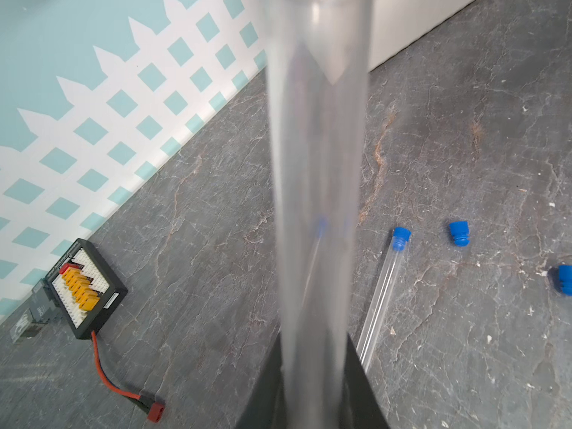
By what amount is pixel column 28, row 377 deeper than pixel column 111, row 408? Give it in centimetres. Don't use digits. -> Seven centimetres.
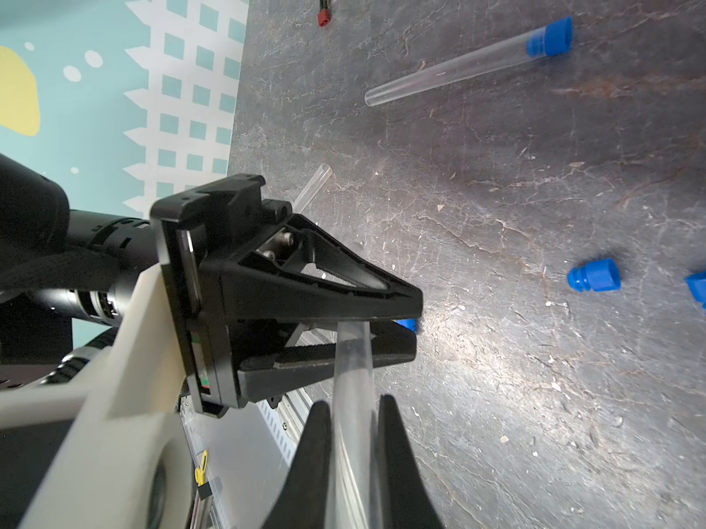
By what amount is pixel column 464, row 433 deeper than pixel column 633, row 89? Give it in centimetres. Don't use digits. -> Eight centimetres.
